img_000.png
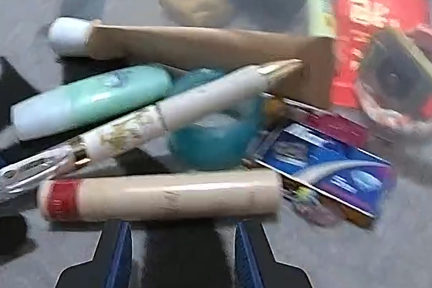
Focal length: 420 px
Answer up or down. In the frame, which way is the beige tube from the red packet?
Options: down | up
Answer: down
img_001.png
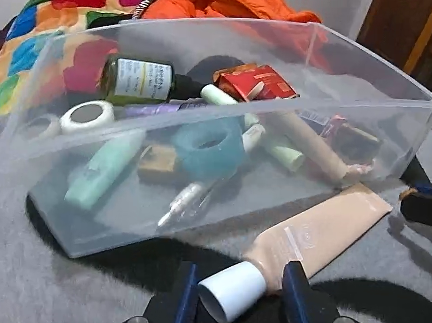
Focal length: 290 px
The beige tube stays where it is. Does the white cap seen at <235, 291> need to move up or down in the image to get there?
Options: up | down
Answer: up
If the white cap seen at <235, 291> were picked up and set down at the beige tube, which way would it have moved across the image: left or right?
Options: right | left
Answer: right
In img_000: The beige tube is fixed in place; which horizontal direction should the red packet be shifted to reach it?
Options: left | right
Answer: left
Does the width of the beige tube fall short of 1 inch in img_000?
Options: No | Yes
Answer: Yes
